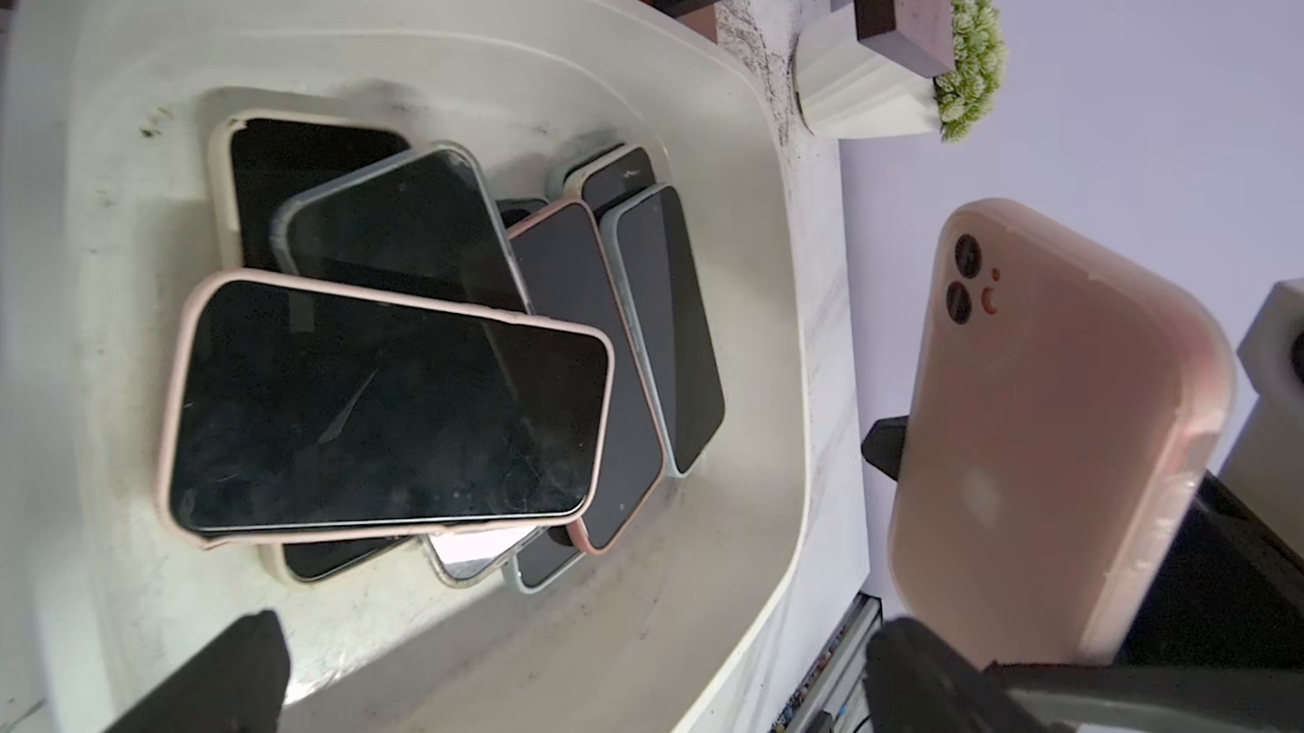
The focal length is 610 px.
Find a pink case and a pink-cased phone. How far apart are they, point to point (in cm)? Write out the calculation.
Pink case: at (217, 280), depth ≈ 17.8 cm
Pink-cased phone: at (1075, 370), depth ≈ 14.2 cm
Offset across the image ≈ 22.4 cm
Depth offset = 17.8 - 14.2 = 3.6 cm
Distance = √(offset across the image² + depth offset²) = √(22.4² + 3.6²) = 22.7 cm
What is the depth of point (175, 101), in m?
0.19
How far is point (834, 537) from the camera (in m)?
0.65
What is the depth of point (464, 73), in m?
0.26
